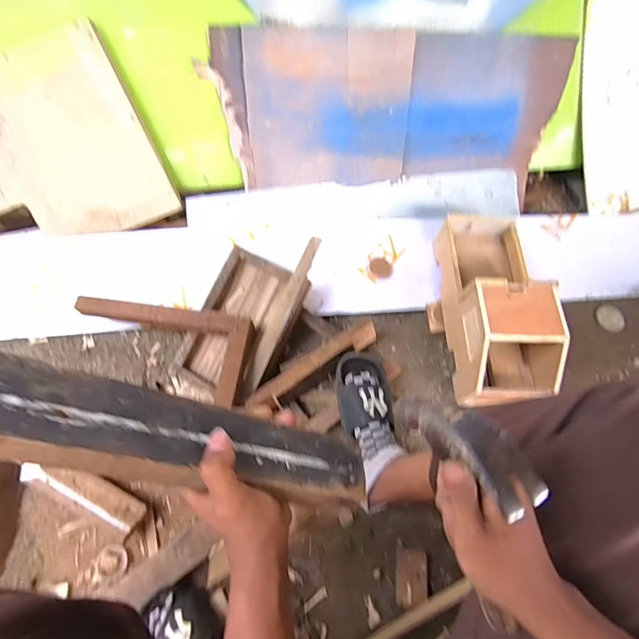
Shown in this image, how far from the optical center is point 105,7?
0.82 meters

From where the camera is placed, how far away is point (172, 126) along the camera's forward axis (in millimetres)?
937

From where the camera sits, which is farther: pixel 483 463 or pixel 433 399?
pixel 433 399

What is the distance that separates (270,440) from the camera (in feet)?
1.09

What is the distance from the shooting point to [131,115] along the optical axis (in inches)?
34.55

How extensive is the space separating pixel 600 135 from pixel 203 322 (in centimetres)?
106.9

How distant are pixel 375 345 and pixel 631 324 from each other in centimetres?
60.7

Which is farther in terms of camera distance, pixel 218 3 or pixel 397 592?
pixel 218 3

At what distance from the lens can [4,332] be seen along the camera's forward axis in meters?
0.90

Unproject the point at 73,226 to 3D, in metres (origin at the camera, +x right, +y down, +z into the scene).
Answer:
(-0.577, -0.219, 0.949)

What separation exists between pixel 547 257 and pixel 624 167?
1.071 ft

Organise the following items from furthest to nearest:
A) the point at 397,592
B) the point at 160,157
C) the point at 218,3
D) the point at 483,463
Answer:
1. the point at 160,157
2. the point at 218,3
3. the point at 397,592
4. the point at 483,463

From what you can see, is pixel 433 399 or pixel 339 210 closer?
pixel 433 399

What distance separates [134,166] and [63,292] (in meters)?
0.33

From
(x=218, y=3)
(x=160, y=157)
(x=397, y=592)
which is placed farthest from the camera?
(x=160, y=157)

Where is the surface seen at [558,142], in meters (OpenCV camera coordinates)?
(0.612, -0.453, 1.037)

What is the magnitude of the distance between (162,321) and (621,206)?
3.865ft

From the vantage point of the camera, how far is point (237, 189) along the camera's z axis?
3.282ft

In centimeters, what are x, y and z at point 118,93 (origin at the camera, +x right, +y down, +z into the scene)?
(-42.6, -47.8, 85.6)

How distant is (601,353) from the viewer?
91.6 centimetres

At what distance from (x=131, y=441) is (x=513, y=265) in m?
0.88

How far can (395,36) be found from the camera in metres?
0.90

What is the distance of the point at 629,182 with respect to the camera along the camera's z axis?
1.06 m
